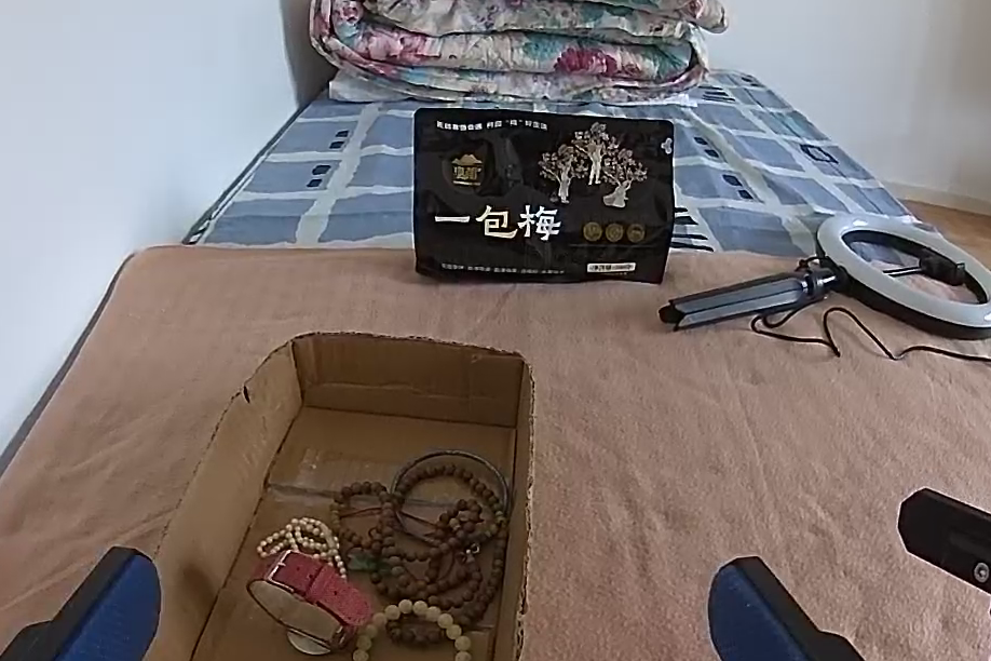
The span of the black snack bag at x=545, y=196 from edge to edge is 0.150 m.
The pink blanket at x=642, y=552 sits 0.364 m from the camera.
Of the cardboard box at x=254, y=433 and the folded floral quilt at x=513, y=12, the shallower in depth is the cardboard box.
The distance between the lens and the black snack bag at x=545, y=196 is 0.566 m.
